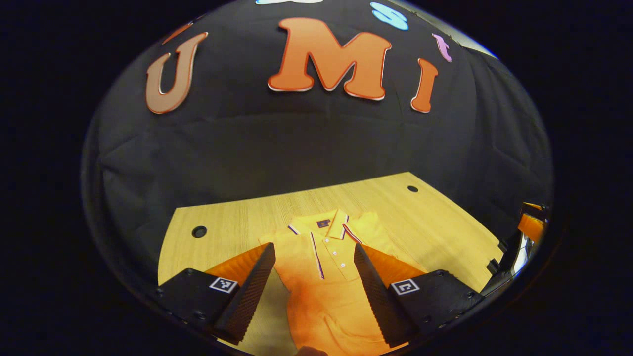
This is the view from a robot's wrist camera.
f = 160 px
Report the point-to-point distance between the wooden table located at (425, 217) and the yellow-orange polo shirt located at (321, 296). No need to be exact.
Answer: About 0.44 m
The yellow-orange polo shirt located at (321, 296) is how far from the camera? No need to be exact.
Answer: About 0.24 m
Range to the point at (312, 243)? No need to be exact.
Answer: About 0.37 m
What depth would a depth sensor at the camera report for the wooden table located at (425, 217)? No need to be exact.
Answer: About 0.44 m
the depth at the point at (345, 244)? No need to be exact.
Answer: About 0.37 m
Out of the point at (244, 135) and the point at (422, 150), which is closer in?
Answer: The point at (244, 135)
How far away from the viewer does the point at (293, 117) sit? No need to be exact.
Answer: About 0.41 m
